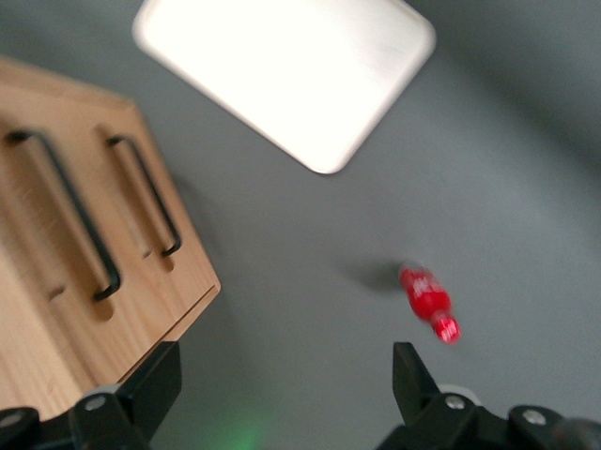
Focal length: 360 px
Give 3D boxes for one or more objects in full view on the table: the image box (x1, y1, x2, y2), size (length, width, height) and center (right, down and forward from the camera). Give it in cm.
red bottle: [399, 262, 461, 344], [4.5, 4.3, 19.4], [17.1, 9.6, 50.6] cm

